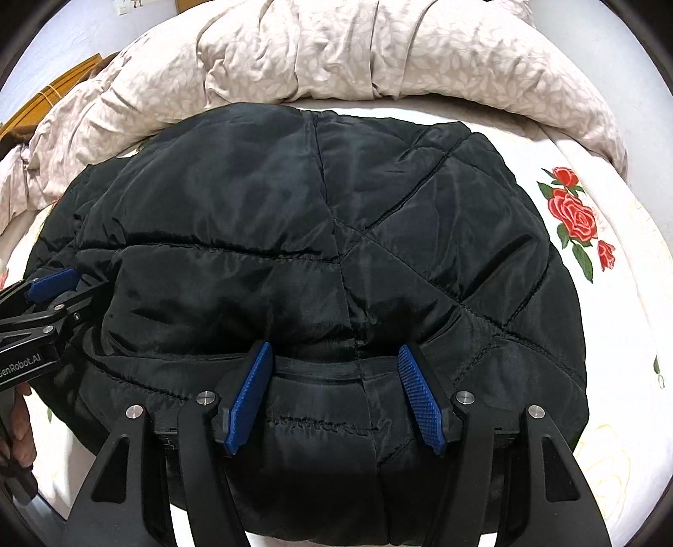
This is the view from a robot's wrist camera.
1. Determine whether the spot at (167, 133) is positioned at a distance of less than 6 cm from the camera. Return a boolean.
false
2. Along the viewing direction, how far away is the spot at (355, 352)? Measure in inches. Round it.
4
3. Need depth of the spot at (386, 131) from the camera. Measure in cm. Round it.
14
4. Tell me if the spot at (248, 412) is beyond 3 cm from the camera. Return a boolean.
true
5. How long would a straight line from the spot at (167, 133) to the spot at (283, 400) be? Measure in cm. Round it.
20
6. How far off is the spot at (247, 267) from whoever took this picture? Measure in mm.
111
